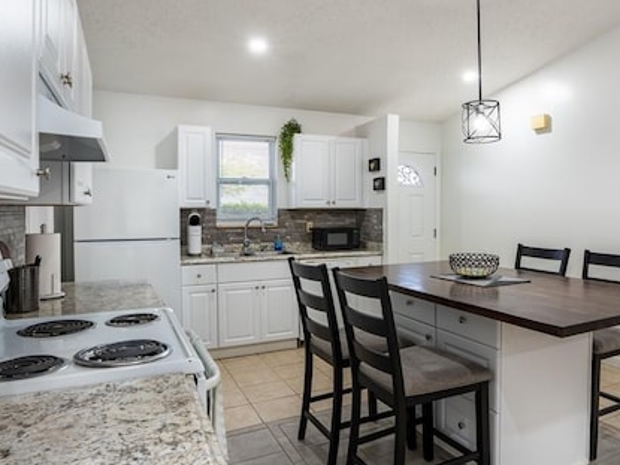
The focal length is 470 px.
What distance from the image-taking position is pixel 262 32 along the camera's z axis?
11.4 ft

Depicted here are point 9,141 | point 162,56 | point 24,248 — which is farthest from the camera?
point 162,56

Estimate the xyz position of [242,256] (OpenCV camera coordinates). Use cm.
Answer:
(-59, 21, 437)

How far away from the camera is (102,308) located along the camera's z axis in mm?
2127

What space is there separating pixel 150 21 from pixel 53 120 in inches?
96.0

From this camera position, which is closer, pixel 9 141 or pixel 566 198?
pixel 9 141

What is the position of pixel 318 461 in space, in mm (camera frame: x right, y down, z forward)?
(54, 1168, 2460)

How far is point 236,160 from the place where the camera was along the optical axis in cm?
484

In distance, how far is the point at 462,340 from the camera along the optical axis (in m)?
2.20

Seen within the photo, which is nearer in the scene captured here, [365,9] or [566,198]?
[365,9]

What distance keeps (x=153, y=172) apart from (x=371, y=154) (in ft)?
7.11

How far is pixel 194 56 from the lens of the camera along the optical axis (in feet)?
12.5

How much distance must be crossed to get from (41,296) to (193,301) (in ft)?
5.84

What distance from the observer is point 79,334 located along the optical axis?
167 cm

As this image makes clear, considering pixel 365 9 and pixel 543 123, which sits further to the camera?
pixel 543 123

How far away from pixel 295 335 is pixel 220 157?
1.89 metres

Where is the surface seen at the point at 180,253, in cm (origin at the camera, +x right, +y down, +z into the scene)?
(-110, 18, 419)

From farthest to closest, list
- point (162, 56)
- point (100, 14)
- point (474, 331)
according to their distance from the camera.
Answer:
point (162, 56), point (100, 14), point (474, 331)

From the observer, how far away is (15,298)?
6.81 feet

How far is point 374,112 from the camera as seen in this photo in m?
5.21

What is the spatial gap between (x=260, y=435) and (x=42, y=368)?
5.77 ft

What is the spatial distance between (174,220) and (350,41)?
6.69 feet

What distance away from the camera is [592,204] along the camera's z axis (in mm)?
3743
